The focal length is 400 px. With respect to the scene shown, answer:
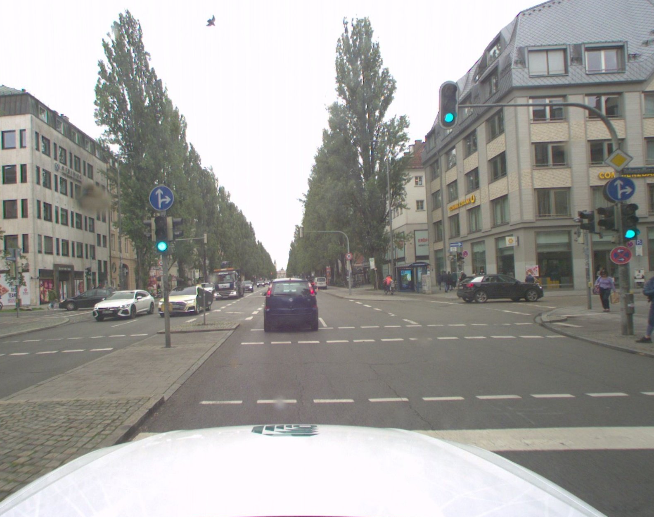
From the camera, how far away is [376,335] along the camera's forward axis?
429 inches

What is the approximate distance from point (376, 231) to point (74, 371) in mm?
38713

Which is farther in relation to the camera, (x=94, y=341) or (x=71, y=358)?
(x=94, y=341)

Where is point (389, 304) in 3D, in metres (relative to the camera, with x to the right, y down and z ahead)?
(3.47, 2.73, 24.19)

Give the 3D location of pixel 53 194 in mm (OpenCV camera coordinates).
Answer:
(-28406, -6601, 38536)

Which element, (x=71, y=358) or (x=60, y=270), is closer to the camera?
(x=71, y=358)

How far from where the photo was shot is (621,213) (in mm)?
32334

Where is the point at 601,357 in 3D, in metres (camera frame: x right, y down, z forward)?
(4.97, 1.82, 8.01)

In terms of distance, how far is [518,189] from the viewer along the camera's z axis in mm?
31566

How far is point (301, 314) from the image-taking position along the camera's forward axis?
11.5 metres

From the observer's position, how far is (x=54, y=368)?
7.15 metres

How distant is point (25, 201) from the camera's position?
1364 inches

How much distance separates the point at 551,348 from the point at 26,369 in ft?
35.3

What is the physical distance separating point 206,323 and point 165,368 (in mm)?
7123

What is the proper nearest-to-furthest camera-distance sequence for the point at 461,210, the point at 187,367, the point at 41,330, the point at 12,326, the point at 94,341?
the point at 187,367 < the point at 94,341 < the point at 41,330 < the point at 12,326 < the point at 461,210

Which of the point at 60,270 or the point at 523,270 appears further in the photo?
the point at 60,270

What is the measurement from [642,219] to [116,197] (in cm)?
4878

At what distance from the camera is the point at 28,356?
8.67 metres

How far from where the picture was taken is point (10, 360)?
333 inches

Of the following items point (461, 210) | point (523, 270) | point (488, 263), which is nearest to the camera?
point (523, 270)

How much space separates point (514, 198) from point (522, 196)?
988mm

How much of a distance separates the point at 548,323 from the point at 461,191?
2919cm

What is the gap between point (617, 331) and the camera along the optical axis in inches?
454
